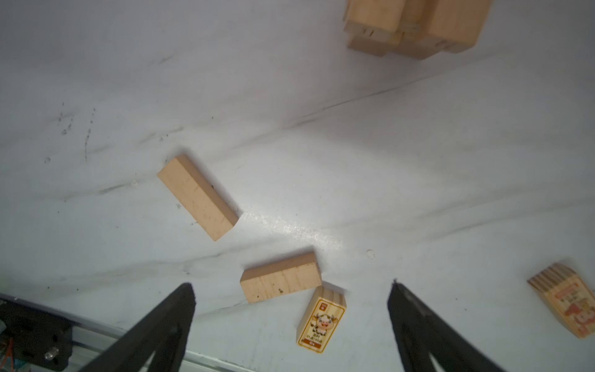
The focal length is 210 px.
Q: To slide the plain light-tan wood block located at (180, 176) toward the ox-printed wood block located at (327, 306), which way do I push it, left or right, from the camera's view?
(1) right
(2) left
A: 1
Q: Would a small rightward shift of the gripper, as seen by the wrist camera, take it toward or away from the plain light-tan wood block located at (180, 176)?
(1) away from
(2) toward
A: 1
